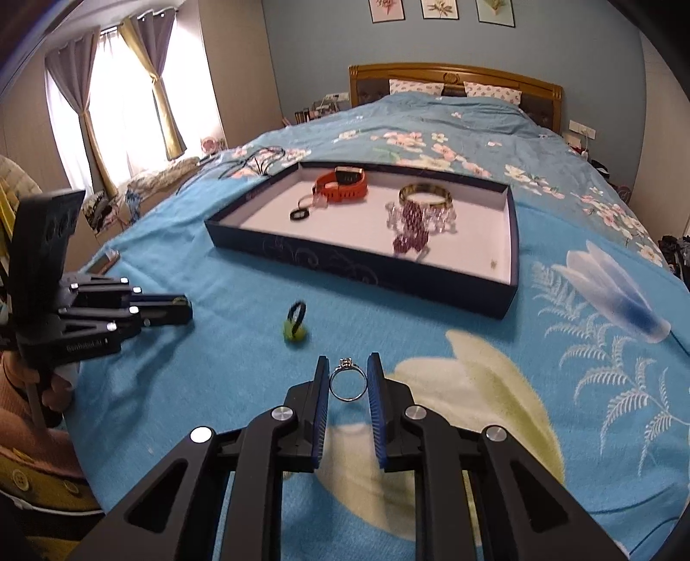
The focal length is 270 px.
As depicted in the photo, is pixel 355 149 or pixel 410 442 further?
pixel 355 149

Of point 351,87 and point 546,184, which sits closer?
point 546,184

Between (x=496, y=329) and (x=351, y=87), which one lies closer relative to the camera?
(x=496, y=329)

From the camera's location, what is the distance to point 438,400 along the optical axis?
0.130 meters

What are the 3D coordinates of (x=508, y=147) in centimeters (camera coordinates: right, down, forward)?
(66.2, -61.8, 80.0)

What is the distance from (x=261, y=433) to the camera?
0.067m

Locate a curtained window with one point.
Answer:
(120, 99)

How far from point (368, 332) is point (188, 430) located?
0.439 feet

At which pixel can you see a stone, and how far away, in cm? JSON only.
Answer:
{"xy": [348, 381], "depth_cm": 14.7}

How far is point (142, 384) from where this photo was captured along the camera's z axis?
153mm

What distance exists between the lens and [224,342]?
176mm

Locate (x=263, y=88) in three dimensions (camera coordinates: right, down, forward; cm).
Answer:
(-87.0, -221.5, 203.4)

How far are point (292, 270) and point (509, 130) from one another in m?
1.642

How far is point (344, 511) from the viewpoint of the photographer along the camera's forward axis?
0.095m

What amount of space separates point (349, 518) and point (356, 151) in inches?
26.50

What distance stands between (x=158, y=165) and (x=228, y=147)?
0.710m

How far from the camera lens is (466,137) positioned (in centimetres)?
83.1

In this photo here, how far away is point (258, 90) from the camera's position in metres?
2.000

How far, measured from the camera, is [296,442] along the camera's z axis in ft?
0.227
